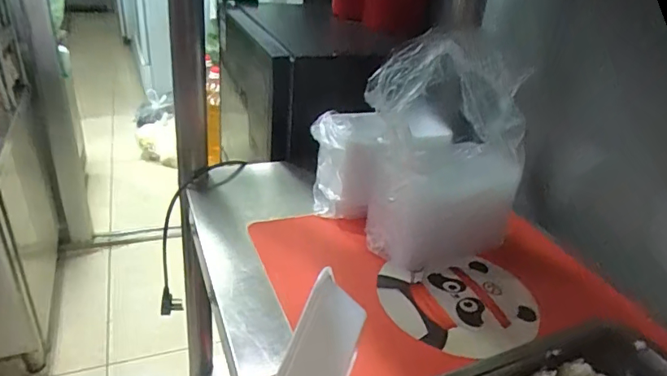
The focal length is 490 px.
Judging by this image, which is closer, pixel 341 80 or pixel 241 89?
pixel 341 80

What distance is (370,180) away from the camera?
25.81 inches

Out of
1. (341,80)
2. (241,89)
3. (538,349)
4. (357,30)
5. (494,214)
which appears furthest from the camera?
(241,89)

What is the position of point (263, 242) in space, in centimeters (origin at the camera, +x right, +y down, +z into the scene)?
(-9.5, 7.4, 67.2)

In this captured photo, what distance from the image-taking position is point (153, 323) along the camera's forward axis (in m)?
1.957

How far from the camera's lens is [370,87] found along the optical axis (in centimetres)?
56.4

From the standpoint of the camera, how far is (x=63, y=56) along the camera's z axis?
190.6 centimetres

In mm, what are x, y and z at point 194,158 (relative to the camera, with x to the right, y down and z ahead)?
(-357, -76, 1268)

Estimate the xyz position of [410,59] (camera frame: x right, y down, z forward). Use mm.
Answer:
(89, -148, 568)

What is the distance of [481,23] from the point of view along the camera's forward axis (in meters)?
0.850

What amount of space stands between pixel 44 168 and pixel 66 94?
36.8 cm

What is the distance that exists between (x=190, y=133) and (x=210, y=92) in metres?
1.665

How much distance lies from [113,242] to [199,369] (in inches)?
56.39

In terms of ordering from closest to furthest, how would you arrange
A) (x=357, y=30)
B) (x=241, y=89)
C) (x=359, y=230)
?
(x=359, y=230), (x=357, y=30), (x=241, y=89)

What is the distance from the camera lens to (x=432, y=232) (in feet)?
1.990

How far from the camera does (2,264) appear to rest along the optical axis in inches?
51.33

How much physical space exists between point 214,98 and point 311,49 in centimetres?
200.8

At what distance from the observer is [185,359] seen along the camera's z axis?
5.618 feet

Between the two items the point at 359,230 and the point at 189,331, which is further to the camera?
the point at 189,331

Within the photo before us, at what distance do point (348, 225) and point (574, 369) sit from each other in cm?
32.6

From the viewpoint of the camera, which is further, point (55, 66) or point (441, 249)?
point (55, 66)

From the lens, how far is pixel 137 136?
2.740 meters

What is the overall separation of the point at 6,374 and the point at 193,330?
3.355 ft
